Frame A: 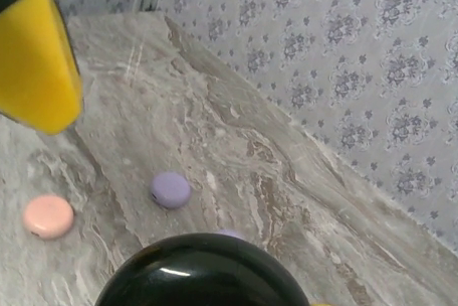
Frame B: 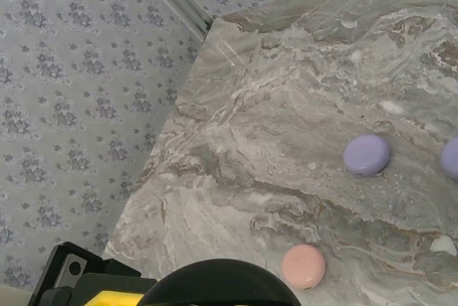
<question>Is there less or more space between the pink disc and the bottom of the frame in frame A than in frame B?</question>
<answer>more</answer>
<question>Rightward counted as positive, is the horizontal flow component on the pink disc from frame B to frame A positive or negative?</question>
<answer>negative</answer>
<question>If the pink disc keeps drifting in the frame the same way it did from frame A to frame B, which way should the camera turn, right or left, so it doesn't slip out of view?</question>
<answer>right</answer>
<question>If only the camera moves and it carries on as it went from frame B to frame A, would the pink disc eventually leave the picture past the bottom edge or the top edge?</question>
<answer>the top edge</answer>
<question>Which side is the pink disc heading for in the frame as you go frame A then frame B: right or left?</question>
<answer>right</answer>
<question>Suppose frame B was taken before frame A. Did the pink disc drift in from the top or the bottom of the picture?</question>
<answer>the bottom</answer>
